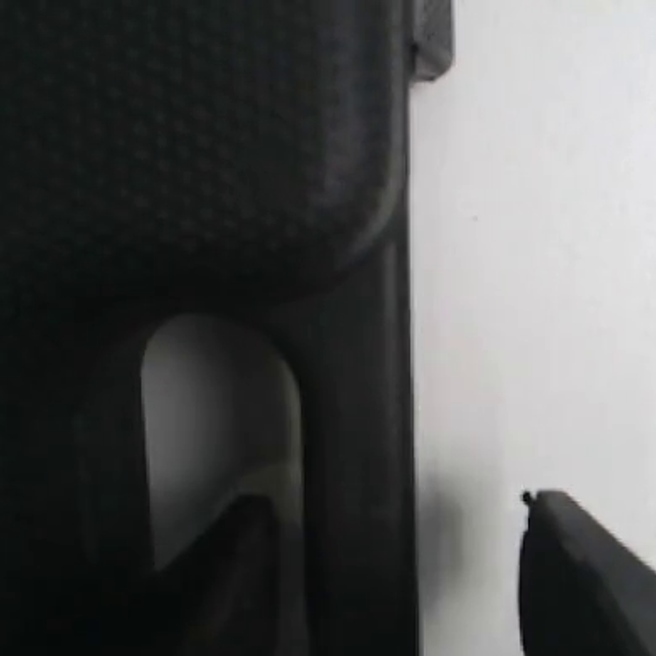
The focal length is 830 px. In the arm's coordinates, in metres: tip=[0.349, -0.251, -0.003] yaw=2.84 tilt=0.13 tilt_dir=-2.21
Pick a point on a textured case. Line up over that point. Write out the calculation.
Textured case: at (110, 169)
Where the gripper would land: (405, 587)
Offset right in the image ≈ -0.031 m
Offset up in the image ≈ 0.059 m
Image right, in the arm's axes = (cos(yaw), sin(yaw)) = (cos(2.84), sin(2.84)) = (-0.955, 0.297)
Image up, in the arm's axes = (-sin(yaw), cos(yaw)) = (-0.297, -0.955)
Move = offset right * image right + offset up * image up = -0.031 * (-0.955, 0.297) + 0.059 * (-0.297, -0.955) = (0.012, -0.066) m
Goal = tip + move = (0.349, -0.251) + (0.012, -0.066) = (0.361, -0.317) m
Distance to move = sqrt(0.012^2 + (-0.066)^2) = 0.067 m
Lined up before the move (within 0.02 m)? 0.067 >= 0.02, so no
